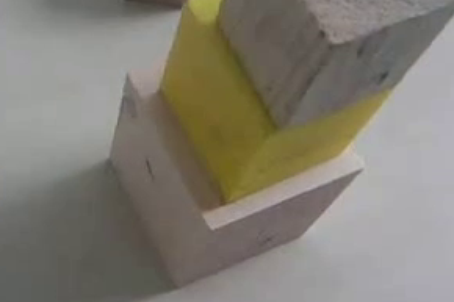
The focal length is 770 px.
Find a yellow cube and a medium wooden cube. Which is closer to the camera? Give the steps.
Yellow cube: at (245, 151), depth ≈ 29.0 cm
Medium wooden cube: at (332, 11), depth ≈ 22.7 cm
Comparison: 22.7 < 29.0
Closer: medium wooden cube
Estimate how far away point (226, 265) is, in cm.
39.3
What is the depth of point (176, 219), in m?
0.353
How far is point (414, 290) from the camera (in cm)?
41.4
